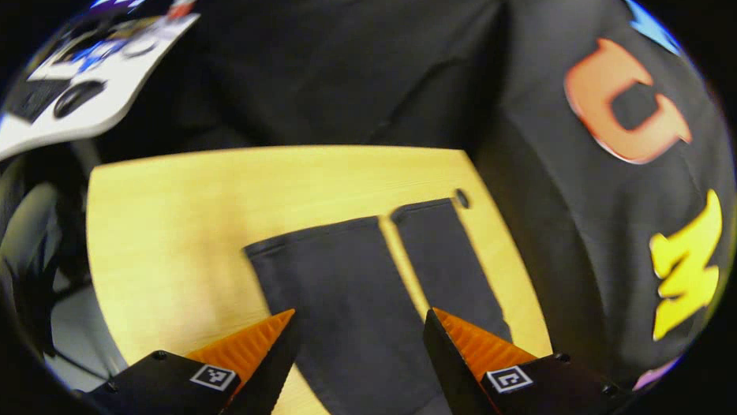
40 centimeters: is the point at (230, 127) farther than that from the camera? Yes or no?
=> Yes
Tell me the distance from the viewpoint to the point at (267, 364).
=> Looking through the camera, the point at (267, 364) is about 8.3 centimeters away.
Compute the depth of the point at (198, 370) in camera coordinates.
=> The depth at the point at (198, 370) is 5.4 centimeters.
